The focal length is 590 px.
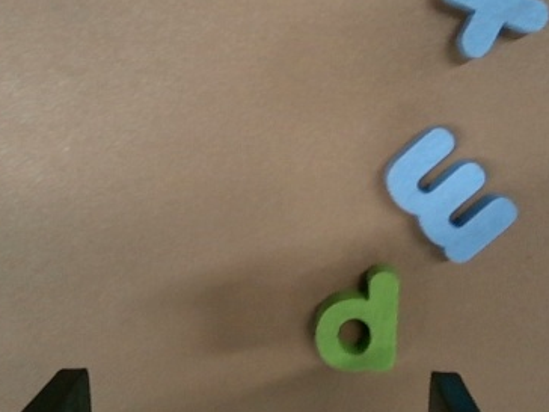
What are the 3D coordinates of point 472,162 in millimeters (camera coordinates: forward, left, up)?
(162, -56, 12)

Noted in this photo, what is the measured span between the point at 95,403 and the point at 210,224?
0.243ft

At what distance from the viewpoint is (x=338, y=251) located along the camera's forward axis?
0.586ft

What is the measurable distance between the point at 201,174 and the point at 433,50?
0.251ft

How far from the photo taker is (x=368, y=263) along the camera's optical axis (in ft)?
0.586

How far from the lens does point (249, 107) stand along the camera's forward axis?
170mm

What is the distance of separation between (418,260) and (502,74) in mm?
60

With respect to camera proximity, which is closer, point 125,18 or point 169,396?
point 125,18

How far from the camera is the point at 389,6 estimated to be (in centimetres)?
16.0

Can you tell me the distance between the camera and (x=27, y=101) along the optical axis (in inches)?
6.90

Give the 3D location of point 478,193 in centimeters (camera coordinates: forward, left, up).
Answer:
(17.0, -6.0, 0.4)

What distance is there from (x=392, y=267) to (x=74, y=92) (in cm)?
10.9

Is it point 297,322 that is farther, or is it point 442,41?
point 297,322

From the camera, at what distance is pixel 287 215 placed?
0.177m

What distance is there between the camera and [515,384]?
18.4 centimetres

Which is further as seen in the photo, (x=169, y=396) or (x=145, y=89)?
(x=169, y=396)

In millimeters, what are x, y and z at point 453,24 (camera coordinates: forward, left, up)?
(160, -50, 51)

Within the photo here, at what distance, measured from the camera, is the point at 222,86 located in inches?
6.67

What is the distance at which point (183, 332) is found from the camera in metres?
0.189

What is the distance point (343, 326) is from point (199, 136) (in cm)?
7.3

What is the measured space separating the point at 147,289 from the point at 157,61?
0.231 ft
